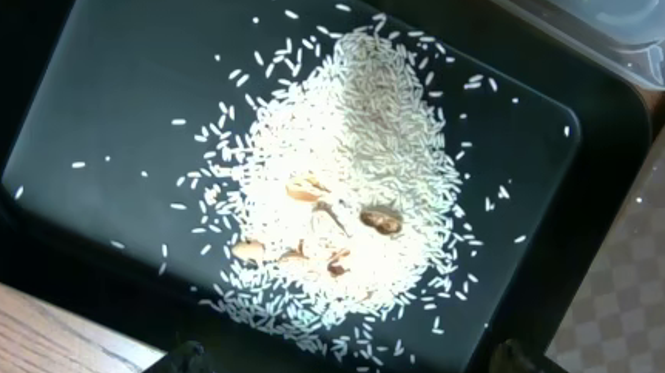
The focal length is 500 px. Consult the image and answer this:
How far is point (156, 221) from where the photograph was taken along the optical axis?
0.806ft

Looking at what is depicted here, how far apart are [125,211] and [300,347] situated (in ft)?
0.357

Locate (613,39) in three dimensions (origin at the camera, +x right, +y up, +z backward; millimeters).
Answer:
(139, 73, -243)

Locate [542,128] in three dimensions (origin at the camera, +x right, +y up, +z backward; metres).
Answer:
(0.105, 0.029, -0.248)

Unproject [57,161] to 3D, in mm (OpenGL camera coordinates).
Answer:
(-131, 12, -242)

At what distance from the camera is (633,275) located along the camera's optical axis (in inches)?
10.08

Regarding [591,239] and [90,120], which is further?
[90,120]

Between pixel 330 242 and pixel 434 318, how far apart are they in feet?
0.219

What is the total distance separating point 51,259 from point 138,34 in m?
0.113

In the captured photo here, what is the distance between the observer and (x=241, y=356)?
238 mm

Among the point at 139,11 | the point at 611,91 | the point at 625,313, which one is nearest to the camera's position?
the point at 611,91

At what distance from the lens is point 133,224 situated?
0.806 ft

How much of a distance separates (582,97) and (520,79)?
30 mm

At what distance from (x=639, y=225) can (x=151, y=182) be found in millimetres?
247

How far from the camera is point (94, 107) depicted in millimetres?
240

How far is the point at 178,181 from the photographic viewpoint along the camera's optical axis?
9.61 inches

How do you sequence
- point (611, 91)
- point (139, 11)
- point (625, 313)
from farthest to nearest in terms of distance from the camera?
point (625, 313) → point (139, 11) → point (611, 91)

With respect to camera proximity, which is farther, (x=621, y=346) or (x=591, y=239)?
(x=621, y=346)

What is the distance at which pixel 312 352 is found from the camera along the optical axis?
25.3 centimetres

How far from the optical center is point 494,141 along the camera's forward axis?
0.810 ft

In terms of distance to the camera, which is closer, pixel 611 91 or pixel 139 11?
pixel 611 91

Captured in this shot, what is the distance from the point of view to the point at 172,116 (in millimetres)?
241

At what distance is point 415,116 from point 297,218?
76 millimetres
